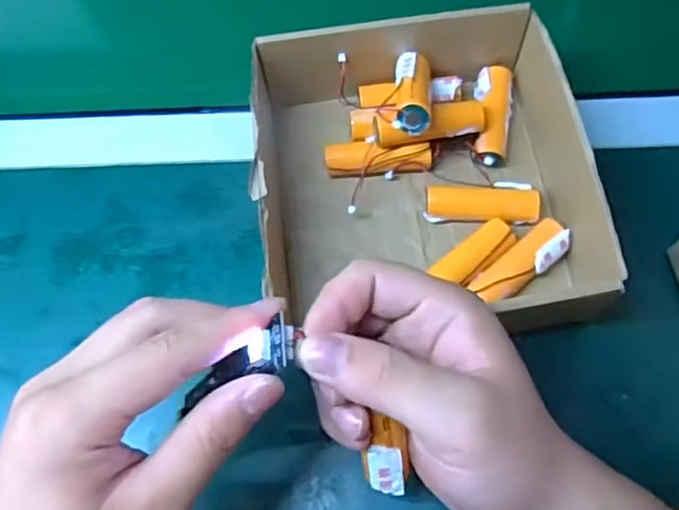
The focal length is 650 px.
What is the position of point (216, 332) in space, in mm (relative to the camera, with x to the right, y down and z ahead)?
(-46, 28, 250)

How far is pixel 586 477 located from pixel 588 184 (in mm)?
169

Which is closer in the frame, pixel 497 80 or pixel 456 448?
pixel 456 448

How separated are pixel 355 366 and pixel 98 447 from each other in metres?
0.093

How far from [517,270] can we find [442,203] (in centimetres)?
6.2

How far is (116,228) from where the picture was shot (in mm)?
443

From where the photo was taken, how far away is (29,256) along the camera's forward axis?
0.437m

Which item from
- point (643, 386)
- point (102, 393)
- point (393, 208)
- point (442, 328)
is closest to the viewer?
point (102, 393)

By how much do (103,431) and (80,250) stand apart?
232mm

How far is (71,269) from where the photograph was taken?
0.432m

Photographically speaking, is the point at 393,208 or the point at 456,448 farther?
the point at 393,208

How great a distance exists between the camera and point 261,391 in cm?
25.1

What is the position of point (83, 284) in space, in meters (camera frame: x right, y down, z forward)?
(-0.164, 0.017, 0.428)

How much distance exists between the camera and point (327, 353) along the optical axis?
0.251 m

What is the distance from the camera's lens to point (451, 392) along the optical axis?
0.793 feet

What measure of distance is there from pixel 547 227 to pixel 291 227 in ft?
0.537

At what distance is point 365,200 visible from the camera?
435 millimetres

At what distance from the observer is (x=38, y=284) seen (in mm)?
428

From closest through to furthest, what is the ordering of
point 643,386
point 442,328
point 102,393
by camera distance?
point 102,393 < point 442,328 < point 643,386

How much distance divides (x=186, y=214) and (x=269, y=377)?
0.217m

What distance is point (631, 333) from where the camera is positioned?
396 mm

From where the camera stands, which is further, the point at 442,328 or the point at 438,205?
the point at 438,205

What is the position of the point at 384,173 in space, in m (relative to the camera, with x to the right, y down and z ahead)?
(0.030, -0.055, 0.429)
